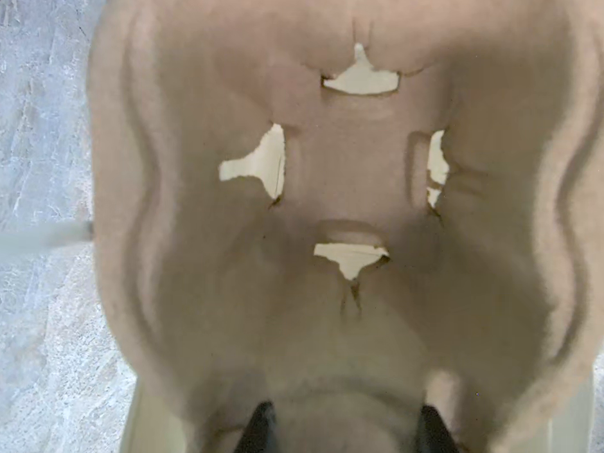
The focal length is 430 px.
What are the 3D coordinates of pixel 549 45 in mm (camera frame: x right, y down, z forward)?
(49, -33, 78)

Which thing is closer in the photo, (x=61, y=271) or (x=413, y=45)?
(x=413, y=45)

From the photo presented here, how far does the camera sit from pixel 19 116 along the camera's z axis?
1.334ft

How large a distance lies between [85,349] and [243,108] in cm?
35.6

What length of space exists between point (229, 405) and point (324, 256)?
45mm

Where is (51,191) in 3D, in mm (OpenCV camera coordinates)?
(-220, -32, 404)

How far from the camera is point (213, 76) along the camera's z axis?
98 mm

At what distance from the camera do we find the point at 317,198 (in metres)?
0.13

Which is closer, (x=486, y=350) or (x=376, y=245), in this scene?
(x=486, y=350)

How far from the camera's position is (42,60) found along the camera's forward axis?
0.41m

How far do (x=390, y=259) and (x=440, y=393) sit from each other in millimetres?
40

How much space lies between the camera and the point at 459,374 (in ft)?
0.32

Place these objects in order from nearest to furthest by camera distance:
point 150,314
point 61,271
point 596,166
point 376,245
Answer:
1. point 596,166
2. point 150,314
3. point 376,245
4. point 61,271

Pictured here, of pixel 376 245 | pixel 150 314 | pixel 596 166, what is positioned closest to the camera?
pixel 596 166

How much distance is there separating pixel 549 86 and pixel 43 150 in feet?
1.41

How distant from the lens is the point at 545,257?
8.3 centimetres

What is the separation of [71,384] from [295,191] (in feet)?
1.18

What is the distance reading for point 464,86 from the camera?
104mm

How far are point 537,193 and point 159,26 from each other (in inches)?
3.17

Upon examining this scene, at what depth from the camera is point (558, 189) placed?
80mm

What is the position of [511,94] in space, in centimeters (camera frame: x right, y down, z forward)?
(4.6, -2.7, 9.0)

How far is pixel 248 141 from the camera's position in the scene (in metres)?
0.11

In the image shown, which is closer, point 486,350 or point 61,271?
point 486,350
